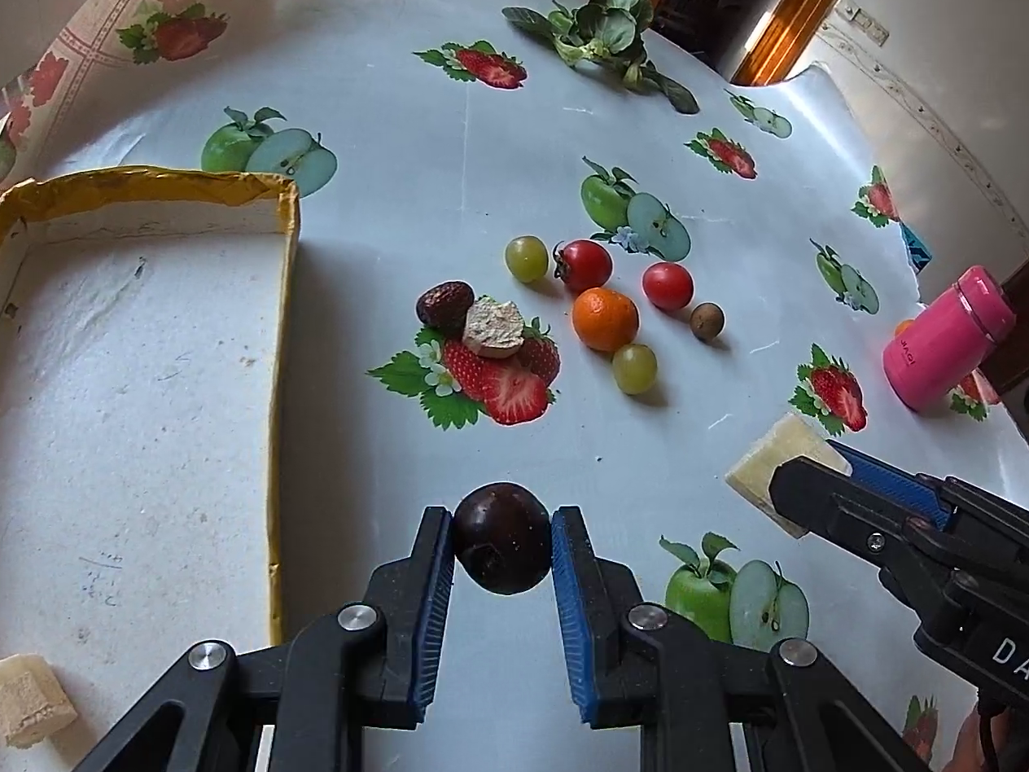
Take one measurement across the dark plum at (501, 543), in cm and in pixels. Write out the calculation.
Actual size ≈ 2.8 cm
Opposite edges: (501, 483), (501, 594)
Size in the image = 594 - 483 = 111 px
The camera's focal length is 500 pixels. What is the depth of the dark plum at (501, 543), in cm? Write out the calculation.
Distance = focal length × actual size / size in the image = 500 × 2.8 / 111 = 12.6 cm
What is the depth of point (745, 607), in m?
0.207
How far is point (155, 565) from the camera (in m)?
0.152
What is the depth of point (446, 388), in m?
0.233
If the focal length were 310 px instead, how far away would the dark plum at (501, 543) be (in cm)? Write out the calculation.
Distance = focal length × actual size / size in the image = 310 × 2.8 / 111 = 7.8 cm
